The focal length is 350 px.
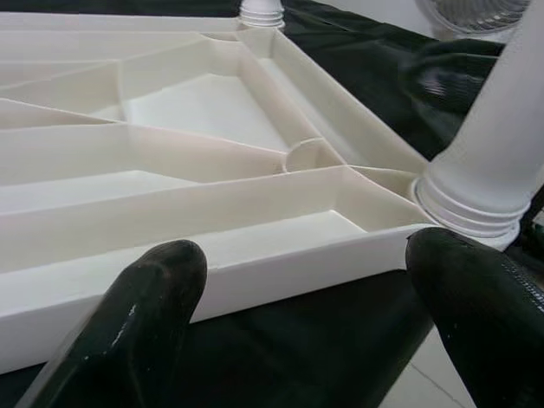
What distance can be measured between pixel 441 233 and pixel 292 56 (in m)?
0.290

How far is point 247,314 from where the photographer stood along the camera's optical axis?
0.151 metres

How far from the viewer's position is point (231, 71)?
0.331 meters

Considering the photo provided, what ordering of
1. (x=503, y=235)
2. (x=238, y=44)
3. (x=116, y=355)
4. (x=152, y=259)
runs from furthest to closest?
(x=238, y=44) → (x=503, y=235) → (x=152, y=259) → (x=116, y=355)

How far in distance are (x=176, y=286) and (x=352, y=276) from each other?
0.341 feet

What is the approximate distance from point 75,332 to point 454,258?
0.078m

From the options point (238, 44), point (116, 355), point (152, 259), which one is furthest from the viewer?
point (238, 44)

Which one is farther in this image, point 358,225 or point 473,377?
point 358,225

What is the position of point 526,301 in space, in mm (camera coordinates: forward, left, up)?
(62, -46, -18)

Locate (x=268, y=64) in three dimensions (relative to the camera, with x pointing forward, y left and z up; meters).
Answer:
(0.364, 0.004, 0.145)

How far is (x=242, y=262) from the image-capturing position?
12.1cm

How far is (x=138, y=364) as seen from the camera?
61 millimetres

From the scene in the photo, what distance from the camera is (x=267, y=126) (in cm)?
24.5

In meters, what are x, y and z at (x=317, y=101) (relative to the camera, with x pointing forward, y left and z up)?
(0.287, -0.037, 0.084)

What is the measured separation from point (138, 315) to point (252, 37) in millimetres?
361

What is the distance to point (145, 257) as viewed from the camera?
8.4 centimetres

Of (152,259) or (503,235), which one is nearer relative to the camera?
(152,259)

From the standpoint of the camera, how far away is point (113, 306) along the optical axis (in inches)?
2.53

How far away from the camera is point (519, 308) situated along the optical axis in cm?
6.2

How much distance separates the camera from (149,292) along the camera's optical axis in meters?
0.068

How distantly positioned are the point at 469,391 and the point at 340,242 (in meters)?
0.075

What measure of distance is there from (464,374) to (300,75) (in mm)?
291

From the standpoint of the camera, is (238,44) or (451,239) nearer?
(451,239)
